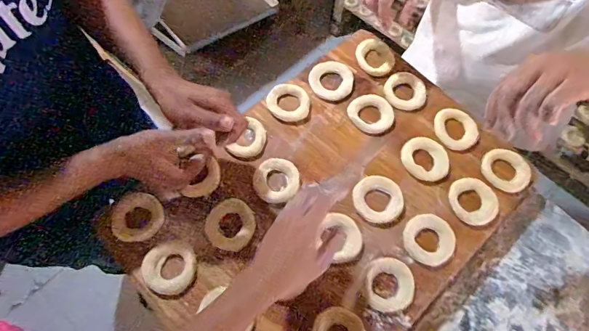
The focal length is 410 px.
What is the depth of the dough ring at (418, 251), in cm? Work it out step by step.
Edges: (429, 213), (429, 266)
Actual size ≈ 8.1 cm
Size in the image = 266 - 213 = 53 px
Distance from the camera = focal length · actual size / size in the image = 410 · 8.1 / 53 = 62.7 cm
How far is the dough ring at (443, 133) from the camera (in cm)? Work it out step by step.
Edges: (434, 129), (478, 129)
Actual size ≈ 7.9 cm
Size in the image = 478 - 434 = 44 px
Distance from the camera = focal length · actual size / size in the image = 410 · 7.9 / 44 = 73.6 cm
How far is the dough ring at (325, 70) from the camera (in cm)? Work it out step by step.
Edges: (307, 79), (353, 79)
Actual size ≈ 8.5 cm
Size in the image = 353 - 307 = 46 px
Distance from the camera = focal length · actual size / size in the image = 410 · 8.5 / 46 = 75.8 cm
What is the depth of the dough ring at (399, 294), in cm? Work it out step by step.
Edges: (390, 257), (390, 313)
Actual size ≈ 8.2 cm
Size in the image = 313 - 257 = 56 px
Distance from the camera = focal length · actual size / size in the image = 410 · 8.2 / 56 = 60.0 cm
